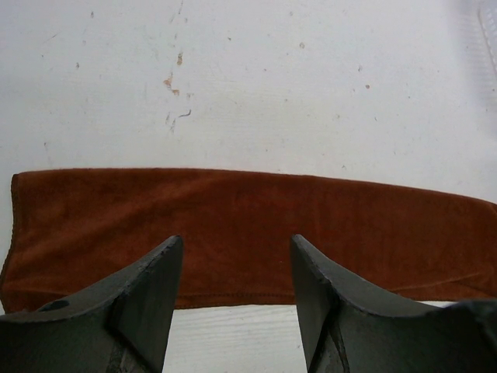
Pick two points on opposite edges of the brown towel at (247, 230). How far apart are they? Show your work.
Physical size ≈ 14.4 cm
Opposite edges: (246, 172), (249, 303)
Size in pixels = √((249 - 246)² + (303 - 172)²) = 131 px
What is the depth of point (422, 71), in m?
0.456
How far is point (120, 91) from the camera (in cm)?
32.5
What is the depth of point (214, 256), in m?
0.322
